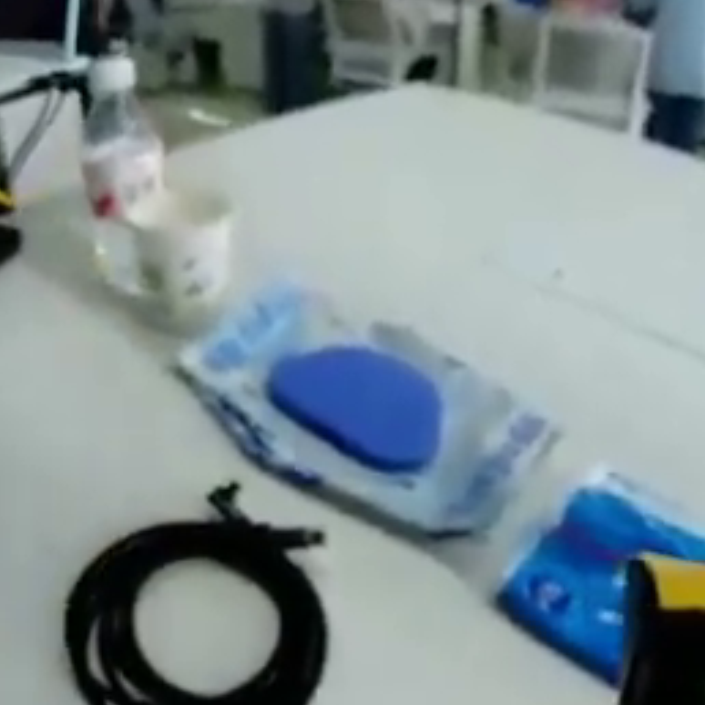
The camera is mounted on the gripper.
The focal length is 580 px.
### If the camera faces along -z, as in OpenGL, which would have the larger z coordinate, the cup or the blue packet at [564, 591]?
the blue packet

### If the rule is 'grab the cup unless it is closer to the camera than the blue packet at [564, 591]', should the cup be grabbed?
yes

### If the image were rotated 180 degrees, which side of the cup would the blue packet at [564, 591] be on, left or right?
left

### If the cup is pushed straight away from the blue packet at [564, 591], which way does the cup slide in the image, right or left?
left

